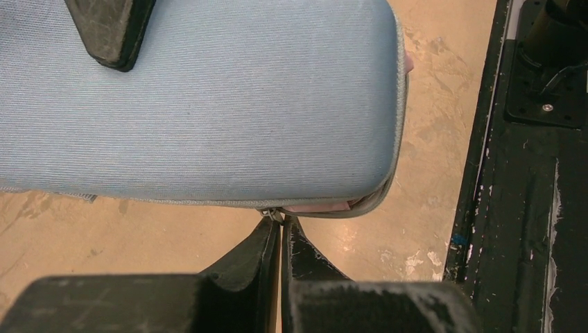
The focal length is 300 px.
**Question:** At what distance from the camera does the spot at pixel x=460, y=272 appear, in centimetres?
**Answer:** 27.1cm.

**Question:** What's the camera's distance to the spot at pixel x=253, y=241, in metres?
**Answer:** The camera is 0.101m from the spot at pixel x=253, y=241.

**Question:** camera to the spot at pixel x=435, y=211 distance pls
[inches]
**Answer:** It's about 11.9in away.

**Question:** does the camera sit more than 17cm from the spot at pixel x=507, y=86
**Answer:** yep

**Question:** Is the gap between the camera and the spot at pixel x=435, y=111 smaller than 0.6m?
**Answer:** yep

